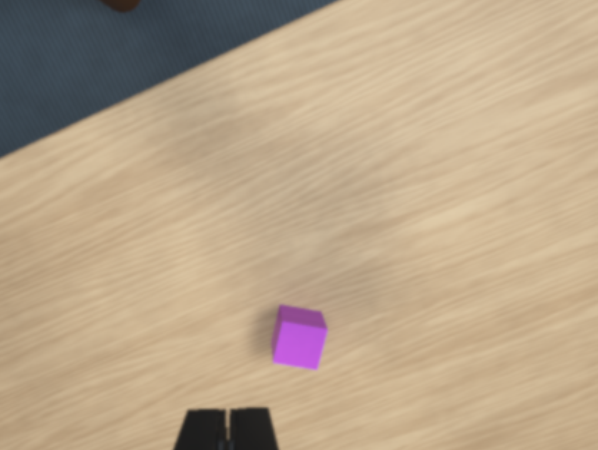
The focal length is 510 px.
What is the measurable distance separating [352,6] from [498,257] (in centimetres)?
23.0

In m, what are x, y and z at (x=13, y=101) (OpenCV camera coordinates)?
(-0.653, -0.282, 1.153)

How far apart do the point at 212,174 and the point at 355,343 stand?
19.1cm

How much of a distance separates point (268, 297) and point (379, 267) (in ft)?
0.317

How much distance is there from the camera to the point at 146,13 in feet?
3.758

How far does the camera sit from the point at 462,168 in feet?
1.382

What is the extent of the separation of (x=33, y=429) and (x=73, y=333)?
107 millimetres

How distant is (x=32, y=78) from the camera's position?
3.764 ft

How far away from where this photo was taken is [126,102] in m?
0.383

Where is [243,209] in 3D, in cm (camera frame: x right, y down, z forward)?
(-4.5, -1.1, 41.1)

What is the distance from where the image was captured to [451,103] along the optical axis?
0.409 meters

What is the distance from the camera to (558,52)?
40.9 cm

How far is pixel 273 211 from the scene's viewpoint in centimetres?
41.3

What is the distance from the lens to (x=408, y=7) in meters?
0.390

